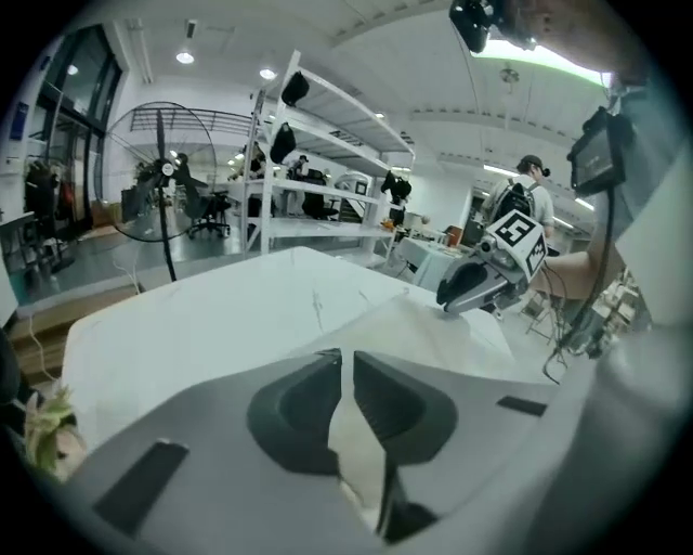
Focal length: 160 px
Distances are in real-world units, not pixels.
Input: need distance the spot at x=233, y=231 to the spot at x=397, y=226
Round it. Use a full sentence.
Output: Measured in 3D, the distance from the spot at x=233, y=231 to the spot at x=397, y=226 is 259 cm.
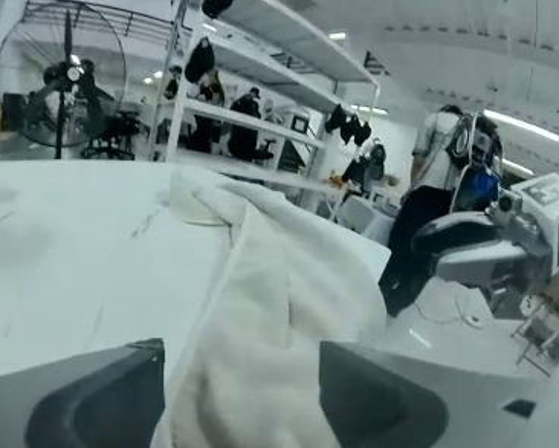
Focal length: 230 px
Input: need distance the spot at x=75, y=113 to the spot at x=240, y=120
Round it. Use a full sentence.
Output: Measured in 3D, the distance from the spot at x=75, y=113 to the spot at x=240, y=120 is 103 cm.
